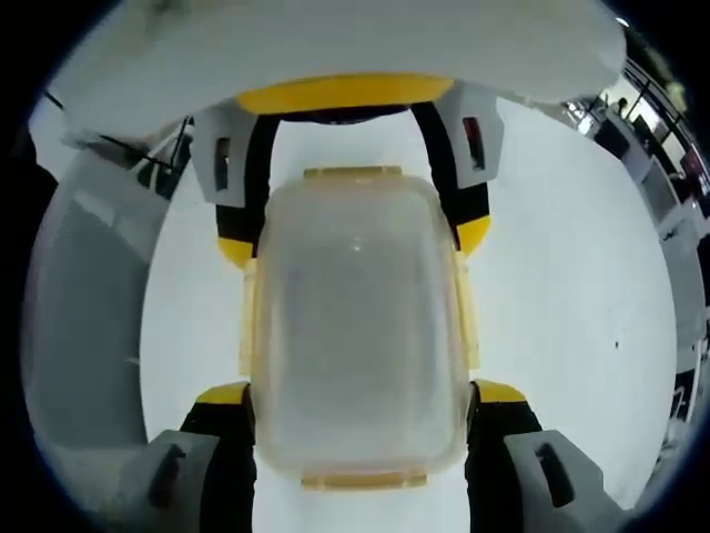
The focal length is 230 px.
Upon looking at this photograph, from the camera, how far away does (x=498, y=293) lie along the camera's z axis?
189 mm

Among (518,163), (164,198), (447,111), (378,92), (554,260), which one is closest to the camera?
(378,92)

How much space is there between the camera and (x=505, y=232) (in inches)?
8.29

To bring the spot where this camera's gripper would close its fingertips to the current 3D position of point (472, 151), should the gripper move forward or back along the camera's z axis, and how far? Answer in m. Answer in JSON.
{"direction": "back", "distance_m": 0.051}

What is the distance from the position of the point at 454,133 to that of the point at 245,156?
75mm

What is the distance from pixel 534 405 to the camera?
0.494 feet

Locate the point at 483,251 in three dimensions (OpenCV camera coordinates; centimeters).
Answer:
(11.9, -2.1, 20.3)

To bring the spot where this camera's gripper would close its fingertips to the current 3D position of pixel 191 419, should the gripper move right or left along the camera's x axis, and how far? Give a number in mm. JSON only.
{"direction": "left", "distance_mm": 75}

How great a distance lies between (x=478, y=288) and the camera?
0.625 ft

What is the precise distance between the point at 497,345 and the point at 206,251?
291 millimetres

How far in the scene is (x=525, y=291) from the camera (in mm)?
189

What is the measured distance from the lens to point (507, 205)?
223 millimetres

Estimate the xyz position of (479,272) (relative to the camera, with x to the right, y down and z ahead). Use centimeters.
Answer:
(11.1, 0.0, 19.5)

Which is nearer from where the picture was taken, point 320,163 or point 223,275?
point 223,275

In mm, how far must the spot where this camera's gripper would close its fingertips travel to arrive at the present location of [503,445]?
86

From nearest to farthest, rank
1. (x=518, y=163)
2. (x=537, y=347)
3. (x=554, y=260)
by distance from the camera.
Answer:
(x=537, y=347)
(x=554, y=260)
(x=518, y=163)

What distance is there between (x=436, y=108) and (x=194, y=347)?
24.3cm

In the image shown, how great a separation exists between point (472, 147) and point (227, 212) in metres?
0.108

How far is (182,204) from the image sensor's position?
0.739ft

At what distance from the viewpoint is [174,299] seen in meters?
0.186

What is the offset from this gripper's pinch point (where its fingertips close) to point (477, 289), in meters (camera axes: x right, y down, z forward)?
(0.095, -0.041, 0.063)

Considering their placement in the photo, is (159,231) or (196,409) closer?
(196,409)

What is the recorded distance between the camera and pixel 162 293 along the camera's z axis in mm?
188

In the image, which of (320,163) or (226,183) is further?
(320,163)

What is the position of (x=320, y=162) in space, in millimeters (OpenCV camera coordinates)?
(-43, -122, 238)

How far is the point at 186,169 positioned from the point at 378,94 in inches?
13.66

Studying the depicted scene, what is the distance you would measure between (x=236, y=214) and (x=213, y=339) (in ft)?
0.455
